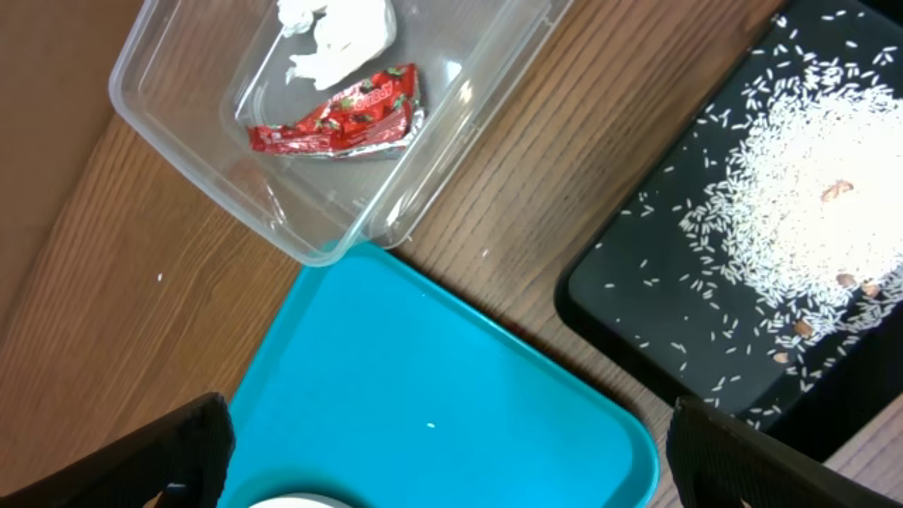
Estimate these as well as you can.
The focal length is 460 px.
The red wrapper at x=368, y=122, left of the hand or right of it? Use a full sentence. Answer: With respect to the fingers, the red wrapper at x=368, y=122 is located on the left.
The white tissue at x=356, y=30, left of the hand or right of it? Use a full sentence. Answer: With respect to the fingers, the white tissue at x=356, y=30 is located on the left.
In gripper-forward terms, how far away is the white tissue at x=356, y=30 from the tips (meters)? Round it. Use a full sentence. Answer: Counting only the direction the gripper points, the white tissue at x=356, y=30 is ahead of the jaw tips by 0.27 meters.
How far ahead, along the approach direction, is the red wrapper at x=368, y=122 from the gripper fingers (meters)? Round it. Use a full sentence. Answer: For the fingertips to be even with the red wrapper at x=368, y=122, the arm must advance 0.26 meters.
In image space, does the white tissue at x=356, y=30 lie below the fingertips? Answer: No.
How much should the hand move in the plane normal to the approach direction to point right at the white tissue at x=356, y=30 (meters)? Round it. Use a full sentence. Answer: The sideways and vertical offset from the gripper's axis to the white tissue at x=356, y=30 is 0.06 meters left and 0.08 meters up.
